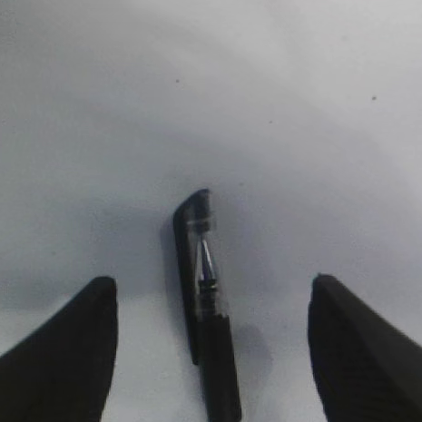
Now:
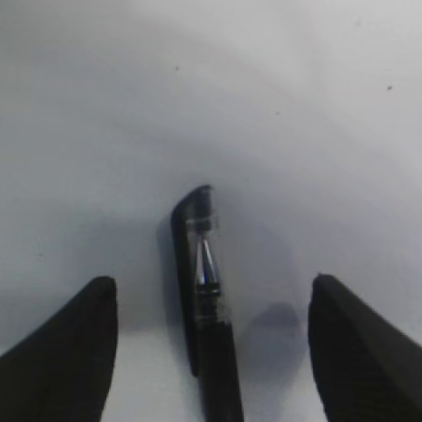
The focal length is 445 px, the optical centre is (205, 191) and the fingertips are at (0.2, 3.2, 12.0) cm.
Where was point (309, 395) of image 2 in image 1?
[299, 384]
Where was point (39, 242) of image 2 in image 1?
[50, 234]
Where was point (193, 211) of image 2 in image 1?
[193, 214]
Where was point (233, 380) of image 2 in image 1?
[231, 370]
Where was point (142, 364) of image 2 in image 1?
[144, 348]
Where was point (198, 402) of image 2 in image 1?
[198, 389]
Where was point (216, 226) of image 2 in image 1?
[214, 227]
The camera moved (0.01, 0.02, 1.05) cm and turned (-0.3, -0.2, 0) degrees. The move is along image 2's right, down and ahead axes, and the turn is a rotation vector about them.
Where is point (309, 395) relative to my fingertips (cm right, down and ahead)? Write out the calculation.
In image 1: (299, 384)
Lens distortion: small
With the camera's turn undone = (299, 384) rotated by (0.3, 0.2, 0) degrees = (300, 381)
Parallax in y = 381 - 395 = -14 px
Pixels from centre = 381 - 191 = 190 px
Depth = (focal length * move down - pixels from centre * move ahead) / parallax = (445 * 0.02 - 190 * 1.05) / (-14) = (8.9 - 199.5) / (-14) = -190.6 / (-14) = 13.6 cm
Right of the camera = (x - centre x) * depth / focal length = (309 - 205) * 13.6 / 445 = 3.2 cm
Down from the camera = (y - centre y) * depth / focal length = (395 - 191) * 13.6 / 445 = 6.2 cm
Offset = (right, down, depth) - fingertips = (3.2, 6.2, 13.6) - (0.2, 3.2, 12.0) = (3.0, 3.0, 1.6) cm
Is that point where the fingertips would close? no
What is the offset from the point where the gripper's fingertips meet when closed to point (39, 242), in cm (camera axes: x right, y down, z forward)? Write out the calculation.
In image 1: (50, 234)
Lens distortion: small
With the camera's turn undone = (50, 234) rotated by (0.3, 0.2, 0) degrees = (52, 232)
Parallax in x = 52 - 39 = 13 px
Pixels from centre = 52 - 205 = -153 px
Depth = (focal length * move right - pixels from centre * move ahead) / parallax = (445 * 0.01 - (-153) * 1.05) / 13 = (4.45 - (-160.65)) / 13 = 165.1 / 13 = 12.7 cm
Right of the camera = (x - centre x) * depth / focal length = (39 - 205) * 12.7 / 445 = -4.7 cm
Down from the camera = (y - centre y) * depth / focal length = (242 - 191) * 12.7 / 445 = 1.5 cm
Offset = (right, down, depth) - fingertips = (-4.7, 1.5, 12.7) - (0.2, 3.2, 12.0) = (-4.9, -1.7, 0.7) cm
Is that point where the fingertips would close? maybe
